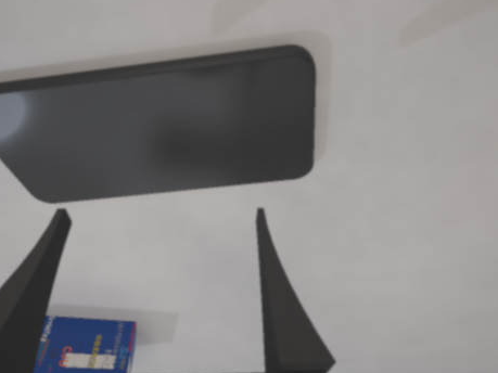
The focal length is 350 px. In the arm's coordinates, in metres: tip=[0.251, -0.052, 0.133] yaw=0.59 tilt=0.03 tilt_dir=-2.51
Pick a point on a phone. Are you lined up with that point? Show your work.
Phone: pixel (153, 125)
Spot straight below the gripper: (178, 131)
Offset right in the image: about -0.011 m
Offset up in the image: about 0.004 m
Image right, in the arm's axes = (cos(yaw), sin(yaw)) = (cos(0.59), sin(0.59)) = (0.831, 0.556)
Image up, in the arm's axes = (-sin(yaw), cos(yaw)) = (-0.556, 0.831)
Move = offset right * image right + offset up * image up = -0.011 * (0.831, 0.556) + 0.004 * (-0.556, 0.831) = (-0.011, -0.003) m
Target = tip + move = (0.251, -0.052) + (-0.011, -0.003) = (0.240, -0.055) m
Length of the move = sqrt((-0.011)^2 + (-0.003)^2) = 0.011 m
Lined up (within 0.02 m)? 0.011 < 0.02, so yes
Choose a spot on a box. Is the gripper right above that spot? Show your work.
Box: pixel (85, 347)
Spot straight below the gripper: (178, 131)
Offset right in the image: about -0.103 m
Offset up in the image: about -0.246 m
Image right, in the arm's axes = (cos(yaw), sin(yaw)) = (cos(0.59), sin(0.59)) = (0.831, 0.556)
Image up, in the arm's axes = (-sin(yaw), cos(yaw)) = (-0.556, 0.831)
Move = offset right * image right + offset up * image up = -0.103 * (0.831, 0.556) + (-0.246) * (-0.556, 0.831) = (0.051, -0.262) m
Target = tip + move = (0.251, -0.052) + (0.051, -0.262) = (0.302, -0.314) m
Length of the move = sqrt(0.051^2 + (-0.262)^2) = 0.267 m
Lined up (within 0.02 m)? 0.267 >= 0.02, so no
